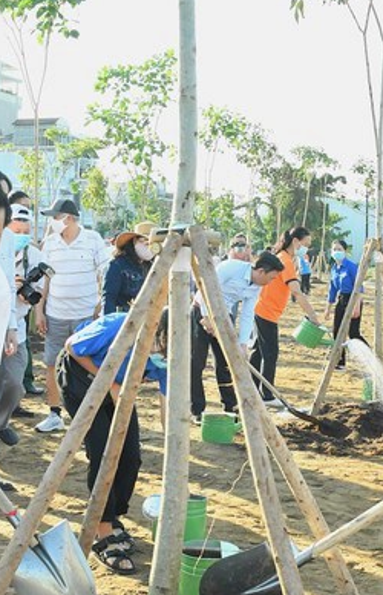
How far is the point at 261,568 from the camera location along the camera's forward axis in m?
3.64

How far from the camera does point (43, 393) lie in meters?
10.0

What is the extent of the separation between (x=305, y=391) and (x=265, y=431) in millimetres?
7897

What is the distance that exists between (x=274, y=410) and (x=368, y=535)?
391 centimetres

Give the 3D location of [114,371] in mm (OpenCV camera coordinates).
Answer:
(-266, 251, 3466)

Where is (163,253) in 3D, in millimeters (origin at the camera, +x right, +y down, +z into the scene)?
(-98, -153, 3425)

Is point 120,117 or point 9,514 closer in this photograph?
point 9,514

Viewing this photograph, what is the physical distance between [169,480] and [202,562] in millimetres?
756

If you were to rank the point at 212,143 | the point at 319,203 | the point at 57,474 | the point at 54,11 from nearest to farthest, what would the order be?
the point at 57,474 < the point at 54,11 < the point at 212,143 < the point at 319,203

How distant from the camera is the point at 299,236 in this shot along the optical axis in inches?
369

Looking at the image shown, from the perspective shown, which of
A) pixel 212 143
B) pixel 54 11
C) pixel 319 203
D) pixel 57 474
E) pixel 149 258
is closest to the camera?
pixel 57 474

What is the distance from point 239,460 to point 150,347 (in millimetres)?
4147

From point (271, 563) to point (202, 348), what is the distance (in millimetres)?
4769

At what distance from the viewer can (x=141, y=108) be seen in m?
23.1

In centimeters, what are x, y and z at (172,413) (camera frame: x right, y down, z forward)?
(-7, 40, 354)

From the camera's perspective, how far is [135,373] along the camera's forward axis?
12.0ft

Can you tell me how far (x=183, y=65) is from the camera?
3519 millimetres

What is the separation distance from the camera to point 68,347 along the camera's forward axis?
510 cm

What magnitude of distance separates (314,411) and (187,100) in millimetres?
5848

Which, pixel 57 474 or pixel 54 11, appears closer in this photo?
pixel 57 474

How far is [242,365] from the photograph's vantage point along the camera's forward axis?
3.33 m

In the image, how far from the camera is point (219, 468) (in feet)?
24.1

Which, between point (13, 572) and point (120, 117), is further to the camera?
point (120, 117)
